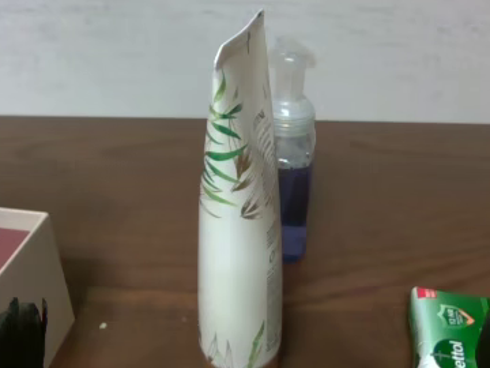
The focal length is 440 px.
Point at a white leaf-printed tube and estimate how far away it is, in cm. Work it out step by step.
Position in the image: (240, 217)
Edge pixels: (200, 204), (278, 204)
Span in pixels = 278 - 200 = 78 px
Real span: about 3.8 cm
Distance from the camera = focal length * real span / span in pixels = 440 * 3.8 / 78 = 21.4 cm
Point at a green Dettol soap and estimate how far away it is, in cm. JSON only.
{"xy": [445, 314], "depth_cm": 29.1}
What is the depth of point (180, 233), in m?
0.394
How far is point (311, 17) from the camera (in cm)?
54.6
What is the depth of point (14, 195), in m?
0.433
